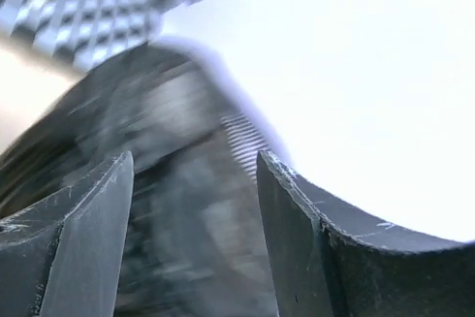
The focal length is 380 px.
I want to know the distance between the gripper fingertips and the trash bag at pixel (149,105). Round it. about 13 centimeters
